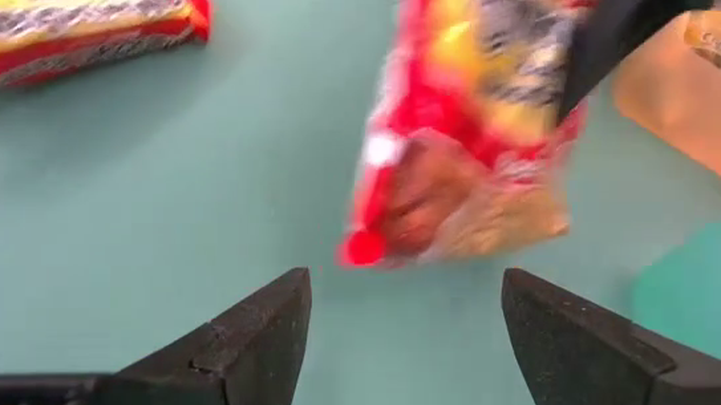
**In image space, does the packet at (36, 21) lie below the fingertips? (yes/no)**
No.

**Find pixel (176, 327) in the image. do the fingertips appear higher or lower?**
The fingertips are higher in the image.

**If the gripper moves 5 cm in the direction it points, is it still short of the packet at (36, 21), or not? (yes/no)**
Yes.

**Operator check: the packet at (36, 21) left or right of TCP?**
That's left.

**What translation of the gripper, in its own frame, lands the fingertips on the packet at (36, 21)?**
You'd move 14.1 cm to the left, 6.8 cm up and 8.6 cm forward.

